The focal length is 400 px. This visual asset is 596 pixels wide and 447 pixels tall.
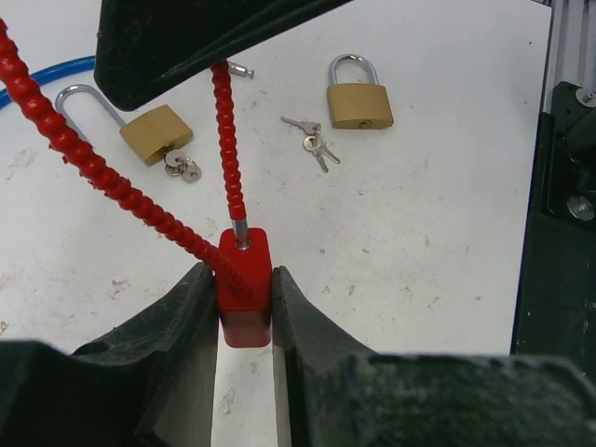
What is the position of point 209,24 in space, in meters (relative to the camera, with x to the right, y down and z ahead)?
(-0.021, -0.047, 0.094)

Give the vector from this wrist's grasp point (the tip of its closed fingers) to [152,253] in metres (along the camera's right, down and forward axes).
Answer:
(-0.112, 0.009, 0.205)

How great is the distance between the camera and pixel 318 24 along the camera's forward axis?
0.506 metres

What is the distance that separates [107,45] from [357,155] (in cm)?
36.5

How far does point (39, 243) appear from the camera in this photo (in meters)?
0.335

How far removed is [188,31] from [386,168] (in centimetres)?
36.8

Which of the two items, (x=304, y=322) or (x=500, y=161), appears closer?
(x=304, y=322)

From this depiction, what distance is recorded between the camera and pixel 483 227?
436 mm

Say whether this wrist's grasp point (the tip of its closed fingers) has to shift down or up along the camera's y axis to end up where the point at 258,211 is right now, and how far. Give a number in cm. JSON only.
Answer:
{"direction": "up", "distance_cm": 3.0}

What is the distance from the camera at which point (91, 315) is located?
1.057 ft

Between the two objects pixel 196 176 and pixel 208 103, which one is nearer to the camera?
pixel 196 176

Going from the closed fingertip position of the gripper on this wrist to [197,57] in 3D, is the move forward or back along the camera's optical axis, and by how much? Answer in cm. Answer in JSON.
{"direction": "back", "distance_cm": 5.0}

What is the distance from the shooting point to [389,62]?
19.82 inches

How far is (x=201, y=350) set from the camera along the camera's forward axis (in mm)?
71

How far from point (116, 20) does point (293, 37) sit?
0.439 meters

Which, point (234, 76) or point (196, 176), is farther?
point (234, 76)

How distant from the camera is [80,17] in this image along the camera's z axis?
1.441 ft

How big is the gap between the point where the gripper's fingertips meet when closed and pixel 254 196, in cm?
25.3

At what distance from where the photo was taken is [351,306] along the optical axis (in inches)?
14.70

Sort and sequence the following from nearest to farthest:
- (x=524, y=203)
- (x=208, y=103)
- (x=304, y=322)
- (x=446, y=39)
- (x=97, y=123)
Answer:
1. (x=304, y=322)
2. (x=97, y=123)
3. (x=208, y=103)
4. (x=524, y=203)
5. (x=446, y=39)

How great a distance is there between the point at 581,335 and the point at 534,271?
0.070m

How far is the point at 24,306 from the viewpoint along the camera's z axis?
1.026 ft

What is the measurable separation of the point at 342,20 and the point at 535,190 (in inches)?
11.99

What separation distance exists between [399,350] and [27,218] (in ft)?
1.168

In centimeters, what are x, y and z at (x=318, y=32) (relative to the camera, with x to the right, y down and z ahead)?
(2.4, -23.5, 50.1)

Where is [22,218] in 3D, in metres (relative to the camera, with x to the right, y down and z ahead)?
(-0.249, -0.005, 0.340)

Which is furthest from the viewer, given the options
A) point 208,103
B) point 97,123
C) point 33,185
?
point 208,103
